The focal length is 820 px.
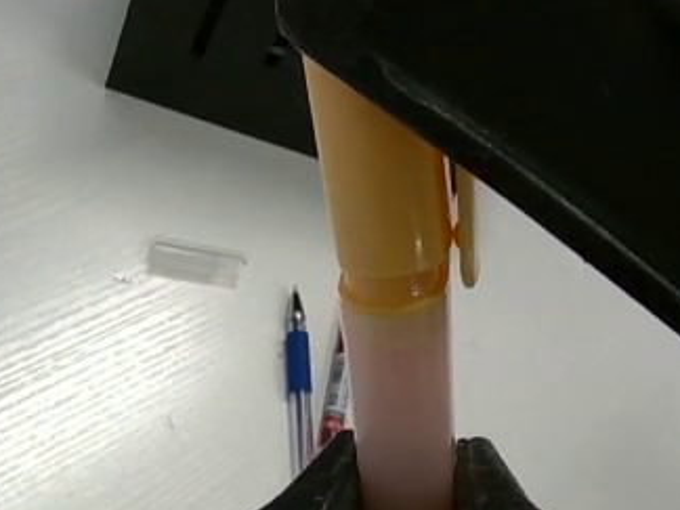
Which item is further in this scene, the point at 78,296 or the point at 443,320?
the point at 78,296

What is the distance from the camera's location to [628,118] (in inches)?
3.00

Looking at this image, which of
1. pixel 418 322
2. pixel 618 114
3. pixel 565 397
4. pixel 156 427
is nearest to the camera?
pixel 618 114

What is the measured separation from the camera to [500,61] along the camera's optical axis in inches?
3.09

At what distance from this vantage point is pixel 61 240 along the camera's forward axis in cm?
36.3

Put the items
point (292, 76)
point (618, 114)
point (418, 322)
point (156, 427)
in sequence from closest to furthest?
point (618, 114)
point (418, 322)
point (156, 427)
point (292, 76)

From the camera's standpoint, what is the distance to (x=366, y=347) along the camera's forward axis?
4.09 inches

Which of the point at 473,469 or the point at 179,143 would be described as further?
the point at 179,143

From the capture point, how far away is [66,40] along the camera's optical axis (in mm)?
415

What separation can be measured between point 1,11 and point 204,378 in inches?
7.62

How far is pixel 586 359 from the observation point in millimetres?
459

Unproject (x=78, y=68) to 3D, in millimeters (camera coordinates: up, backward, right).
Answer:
(85, -411, -119)

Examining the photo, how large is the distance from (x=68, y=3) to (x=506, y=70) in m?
0.390

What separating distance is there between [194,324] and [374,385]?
0.271 m

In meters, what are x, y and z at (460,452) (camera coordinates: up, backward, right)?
(-0.031, -0.125, 0.019)

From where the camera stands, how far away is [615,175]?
7.8 cm

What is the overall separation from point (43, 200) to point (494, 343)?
228 millimetres

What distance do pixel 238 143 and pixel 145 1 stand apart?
0.276ft

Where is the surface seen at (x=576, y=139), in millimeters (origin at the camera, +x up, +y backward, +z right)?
(11, -78, 23)

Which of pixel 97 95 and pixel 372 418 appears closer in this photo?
pixel 372 418

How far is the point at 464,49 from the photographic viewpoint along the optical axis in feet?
0.259

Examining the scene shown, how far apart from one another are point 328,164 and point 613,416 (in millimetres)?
395

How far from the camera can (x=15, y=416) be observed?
1.047ft
